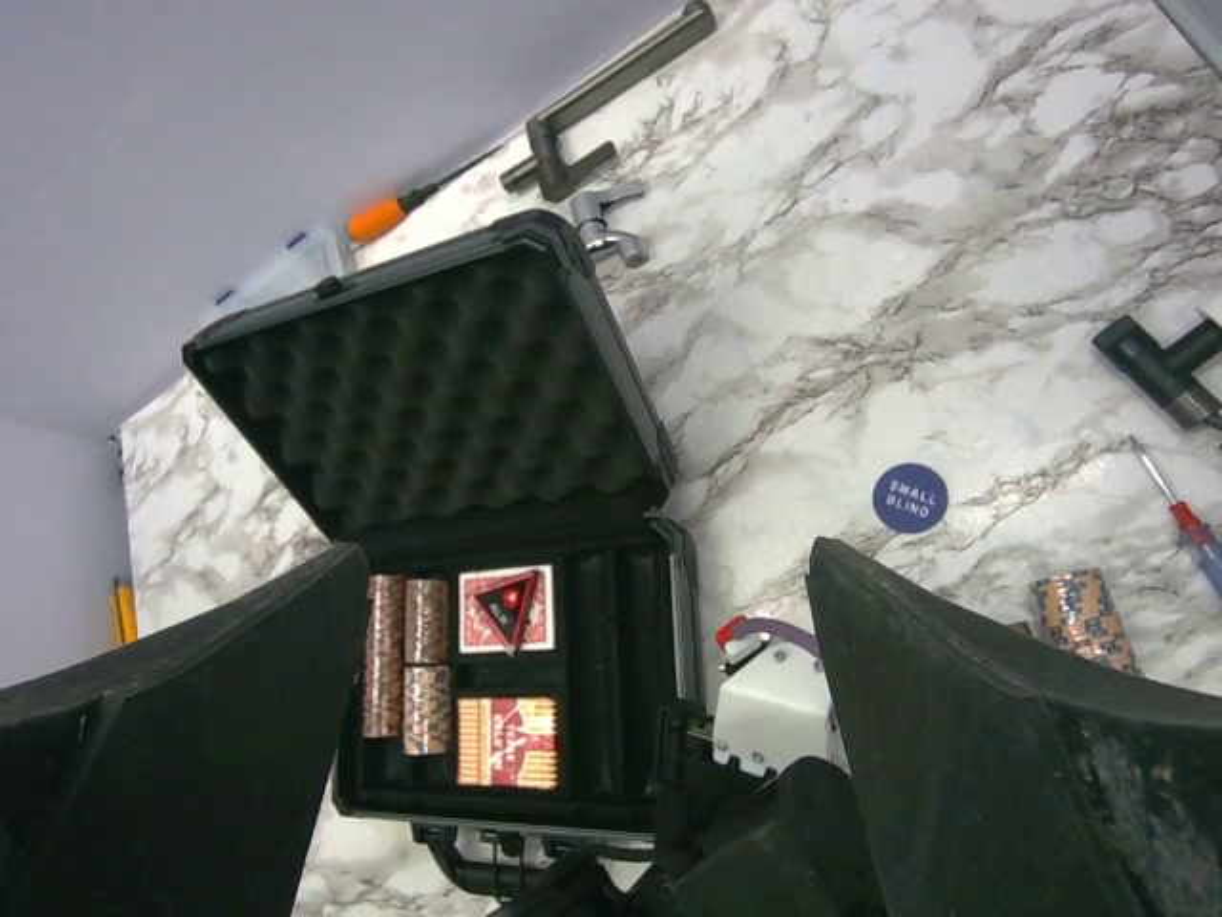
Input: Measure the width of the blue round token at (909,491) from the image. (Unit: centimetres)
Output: 4.7 centimetres
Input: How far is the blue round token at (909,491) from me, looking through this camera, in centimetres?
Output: 50.5 centimetres
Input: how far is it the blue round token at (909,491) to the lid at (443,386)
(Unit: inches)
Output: 12.9 inches
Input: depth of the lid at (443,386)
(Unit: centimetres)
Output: 52.7 centimetres
